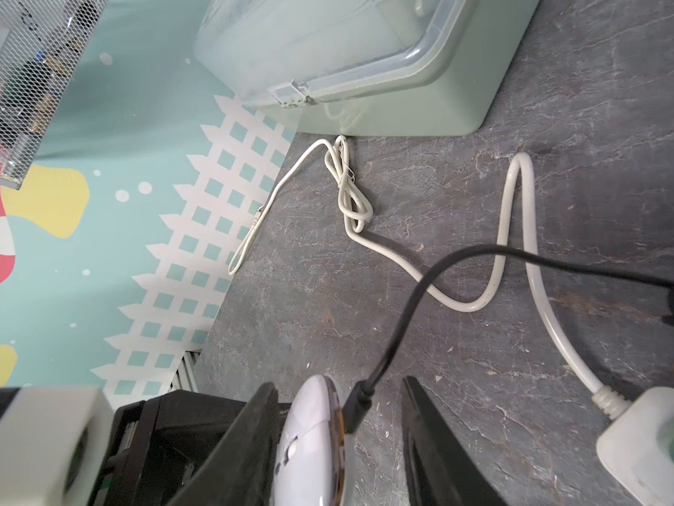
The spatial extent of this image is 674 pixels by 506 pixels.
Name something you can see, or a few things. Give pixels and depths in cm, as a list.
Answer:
- black plug [359,405]: 11.2 cm

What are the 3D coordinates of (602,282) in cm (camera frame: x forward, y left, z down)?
(18.4, -17.3, 1.8)

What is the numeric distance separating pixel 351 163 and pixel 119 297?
1.621 feet

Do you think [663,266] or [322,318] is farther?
[322,318]

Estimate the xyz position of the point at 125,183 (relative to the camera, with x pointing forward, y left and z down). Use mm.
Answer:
(498, 375, -116)

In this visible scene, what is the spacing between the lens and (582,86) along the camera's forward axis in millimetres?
226

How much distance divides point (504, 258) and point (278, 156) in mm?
543

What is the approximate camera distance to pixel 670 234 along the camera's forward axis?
0.555 ft

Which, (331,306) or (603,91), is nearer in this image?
(603,91)

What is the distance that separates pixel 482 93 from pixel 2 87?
1.644 feet

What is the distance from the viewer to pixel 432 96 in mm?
234

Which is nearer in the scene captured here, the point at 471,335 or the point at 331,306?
the point at 471,335

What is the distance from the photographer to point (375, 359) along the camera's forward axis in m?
0.286

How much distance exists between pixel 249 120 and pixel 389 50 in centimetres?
45.5

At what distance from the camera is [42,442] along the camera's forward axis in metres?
0.076

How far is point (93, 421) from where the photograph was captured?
0.093 m

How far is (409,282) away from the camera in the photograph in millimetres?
286

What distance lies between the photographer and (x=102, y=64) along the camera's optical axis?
0.443 metres
